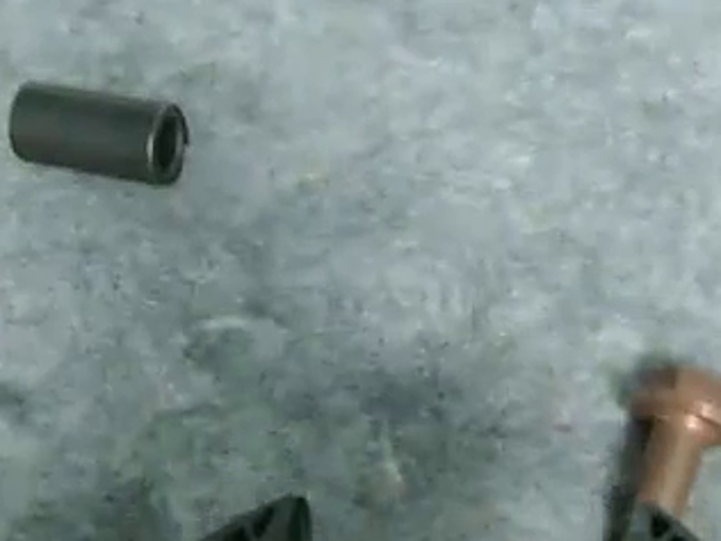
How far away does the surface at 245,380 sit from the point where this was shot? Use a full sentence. The camera sees the surface at 245,380 at a depth of 0.202 m.
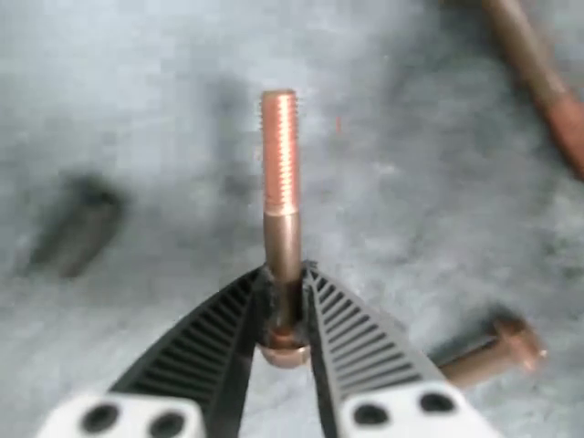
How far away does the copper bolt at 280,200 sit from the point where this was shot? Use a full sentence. The camera sees the copper bolt at 280,200 at a depth of 0.106 m.
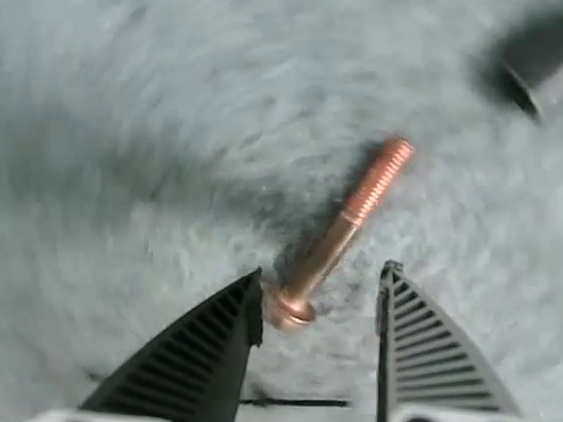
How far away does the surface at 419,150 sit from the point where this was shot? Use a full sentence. The camera sees the surface at 419,150 at a depth of 0.152 m.
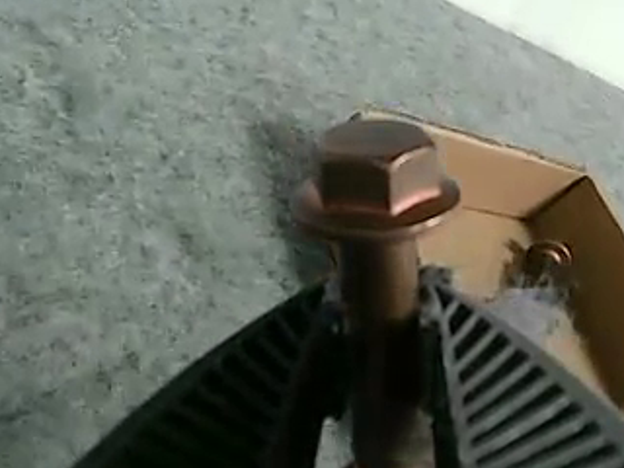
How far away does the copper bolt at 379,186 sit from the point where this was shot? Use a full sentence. The camera sees the copper bolt at 379,186 at a depth of 0.102 m.
